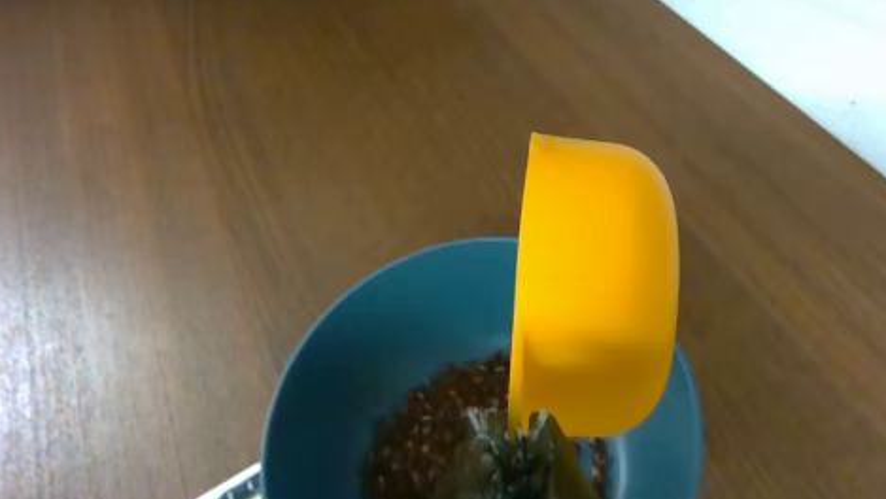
With the gripper camera view in mind, would the yellow scoop at <597, 252> be wider than 4 centimeters? -> no
Which way must the yellow scoop at <597, 252> move to reach the bowl at <422, 318>, left or right? -> left
The yellow scoop at <597, 252> stays put while the bowl at <422, 318> is moved to it. Is that move closer to the camera or farther from the camera? -> closer
